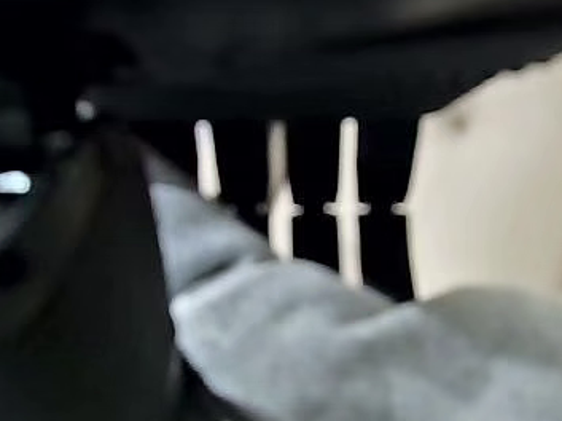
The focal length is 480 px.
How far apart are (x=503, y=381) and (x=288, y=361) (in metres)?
0.045

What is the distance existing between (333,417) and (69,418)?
0.052 m

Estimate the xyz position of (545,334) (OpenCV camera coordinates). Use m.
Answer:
(0.055, 0.026, 0.098)

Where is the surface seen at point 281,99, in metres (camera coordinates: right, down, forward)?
(0.000, -0.017, 0.074)

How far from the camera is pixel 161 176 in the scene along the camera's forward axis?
122mm

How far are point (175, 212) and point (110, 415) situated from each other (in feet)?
0.178

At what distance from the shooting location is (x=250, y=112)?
7.6 centimetres

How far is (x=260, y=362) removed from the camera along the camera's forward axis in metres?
0.101

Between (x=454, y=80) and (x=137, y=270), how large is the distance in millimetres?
56

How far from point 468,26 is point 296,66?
23 millimetres

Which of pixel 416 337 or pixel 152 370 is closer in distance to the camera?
pixel 152 370

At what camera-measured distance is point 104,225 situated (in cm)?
6.6

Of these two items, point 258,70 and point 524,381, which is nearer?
point 258,70

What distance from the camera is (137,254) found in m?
0.074

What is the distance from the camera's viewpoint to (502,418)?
9.8 centimetres

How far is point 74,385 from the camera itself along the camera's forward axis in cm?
6.6

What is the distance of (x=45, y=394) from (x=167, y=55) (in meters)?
0.046

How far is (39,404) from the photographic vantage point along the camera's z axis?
0.208 ft

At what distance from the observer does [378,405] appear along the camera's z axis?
3.87 inches

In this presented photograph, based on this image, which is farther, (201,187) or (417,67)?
(201,187)

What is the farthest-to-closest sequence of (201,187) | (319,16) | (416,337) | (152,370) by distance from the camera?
1. (201,187)
2. (416,337)
3. (152,370)
4. (319,16)

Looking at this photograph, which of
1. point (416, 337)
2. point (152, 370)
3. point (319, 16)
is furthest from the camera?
point (416, 337)

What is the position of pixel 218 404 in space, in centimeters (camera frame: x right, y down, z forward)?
(-1.2, 3.9, 9.7)
